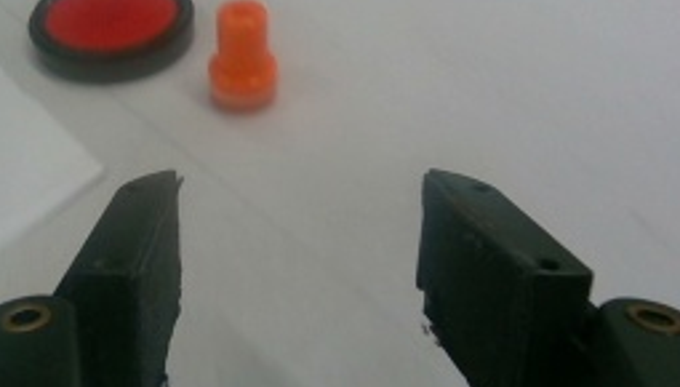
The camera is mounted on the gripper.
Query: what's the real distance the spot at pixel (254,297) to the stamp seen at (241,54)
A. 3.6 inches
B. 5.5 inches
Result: A.
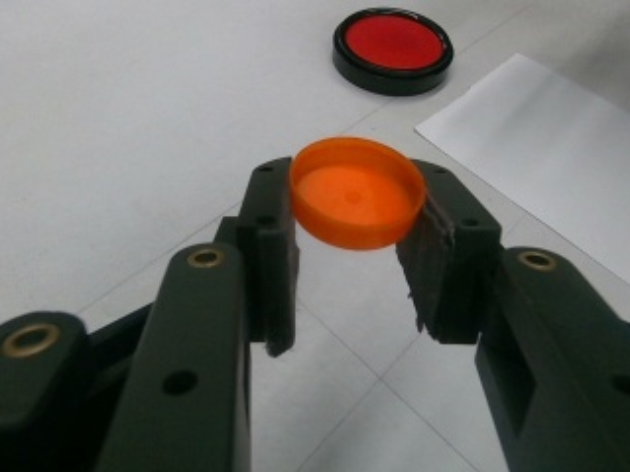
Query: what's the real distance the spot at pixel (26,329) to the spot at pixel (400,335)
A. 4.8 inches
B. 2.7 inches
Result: A.
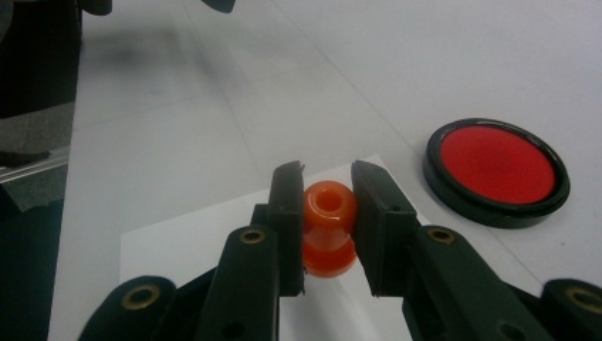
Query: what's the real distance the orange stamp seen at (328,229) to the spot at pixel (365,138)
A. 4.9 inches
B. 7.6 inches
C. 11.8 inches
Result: A.
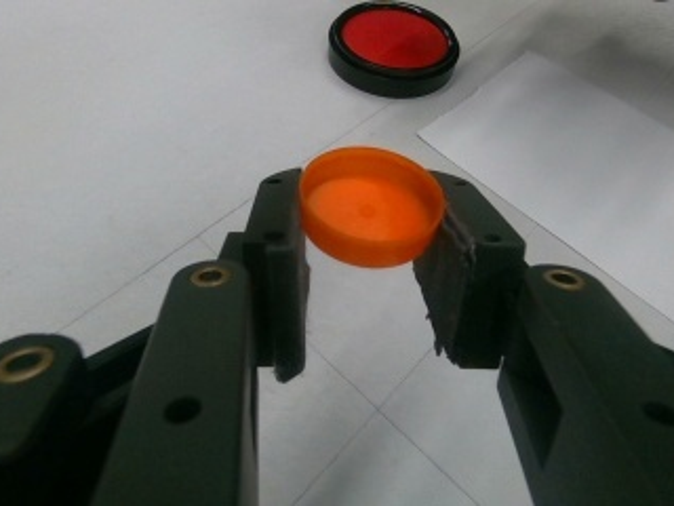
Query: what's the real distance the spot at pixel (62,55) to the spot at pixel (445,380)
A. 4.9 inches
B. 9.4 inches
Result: B.
